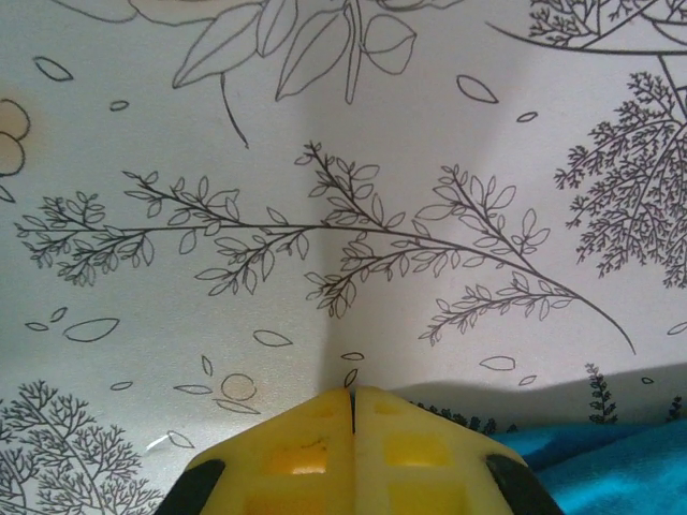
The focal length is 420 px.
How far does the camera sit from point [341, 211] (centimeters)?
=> 8.1 cm
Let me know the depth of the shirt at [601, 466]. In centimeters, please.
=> 9.4 cm
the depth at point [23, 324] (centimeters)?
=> 8.2 cm
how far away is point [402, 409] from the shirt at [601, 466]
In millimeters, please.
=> 53 mm
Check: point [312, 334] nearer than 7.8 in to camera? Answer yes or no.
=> yes
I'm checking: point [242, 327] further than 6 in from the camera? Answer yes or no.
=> no
